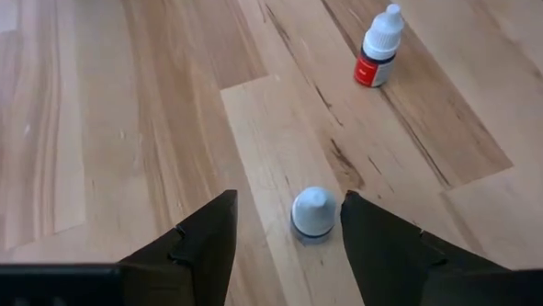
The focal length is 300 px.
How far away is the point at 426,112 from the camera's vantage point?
0.167 m

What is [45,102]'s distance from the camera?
0.616ft

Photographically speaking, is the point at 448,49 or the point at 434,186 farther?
the point at 448,49

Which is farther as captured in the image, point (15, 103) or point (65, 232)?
point (15, 103)

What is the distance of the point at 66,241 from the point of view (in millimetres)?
151

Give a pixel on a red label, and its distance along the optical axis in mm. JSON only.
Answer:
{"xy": [366, 73], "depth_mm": 166}

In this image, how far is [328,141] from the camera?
0.164 meters

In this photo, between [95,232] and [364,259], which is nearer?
[364,259]

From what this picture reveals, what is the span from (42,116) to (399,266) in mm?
214

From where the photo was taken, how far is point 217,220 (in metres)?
0.078

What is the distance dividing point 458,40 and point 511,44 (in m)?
0.030

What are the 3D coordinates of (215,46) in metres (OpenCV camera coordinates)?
(-0.037, -0.071, 0.197)

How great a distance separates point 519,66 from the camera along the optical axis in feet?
0.574

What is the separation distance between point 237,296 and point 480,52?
7.72 inches

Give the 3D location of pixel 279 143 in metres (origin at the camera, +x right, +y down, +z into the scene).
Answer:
(0.004, -0.005, 0.165)

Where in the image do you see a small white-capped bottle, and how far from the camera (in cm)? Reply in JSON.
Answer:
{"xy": [311, 213], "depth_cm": 11.7}

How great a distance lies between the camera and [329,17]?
20.0 cm

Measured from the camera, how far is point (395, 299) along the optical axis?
0.070 m

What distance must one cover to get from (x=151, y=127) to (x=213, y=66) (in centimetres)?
5.5
